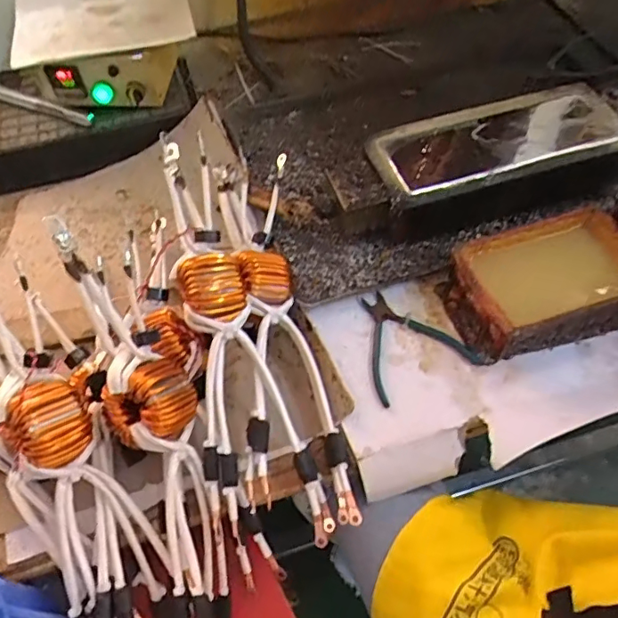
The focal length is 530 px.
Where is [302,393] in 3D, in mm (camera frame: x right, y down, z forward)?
(-8, 97, 612)

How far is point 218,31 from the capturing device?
3.101ft

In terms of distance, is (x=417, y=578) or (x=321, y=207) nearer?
(x=417, y=578)

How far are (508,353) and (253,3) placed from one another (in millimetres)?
830

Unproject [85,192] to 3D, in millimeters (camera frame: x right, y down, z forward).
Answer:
(-337, -175, 799)

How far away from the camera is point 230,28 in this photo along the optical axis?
0.917 meters

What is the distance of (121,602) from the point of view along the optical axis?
46.7 centimetres

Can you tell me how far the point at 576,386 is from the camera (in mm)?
587

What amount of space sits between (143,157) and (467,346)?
21.42 inches

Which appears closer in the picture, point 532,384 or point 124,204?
point 532,384

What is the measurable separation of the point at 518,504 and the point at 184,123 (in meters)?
0.679

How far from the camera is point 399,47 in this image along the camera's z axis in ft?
3.201

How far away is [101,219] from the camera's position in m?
0.775

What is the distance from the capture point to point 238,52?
0.927 metres

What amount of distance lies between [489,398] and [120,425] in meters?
0.385

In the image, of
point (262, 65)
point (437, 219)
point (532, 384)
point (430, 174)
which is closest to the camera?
point (532, 384)

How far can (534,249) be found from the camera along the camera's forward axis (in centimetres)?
66.3

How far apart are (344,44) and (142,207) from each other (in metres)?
0.460

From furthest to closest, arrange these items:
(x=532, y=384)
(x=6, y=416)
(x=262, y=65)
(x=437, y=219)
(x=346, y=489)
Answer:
(x=262, y=65) > (x=437, y=219) > (x=532, y=384) > (x=346, y=489) > (x=6, y=416)

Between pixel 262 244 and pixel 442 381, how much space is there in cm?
27.0

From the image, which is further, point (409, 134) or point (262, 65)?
point (262, 65)

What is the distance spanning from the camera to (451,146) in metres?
0.706

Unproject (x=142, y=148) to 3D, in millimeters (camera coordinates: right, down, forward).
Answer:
(-263, -253, 835)
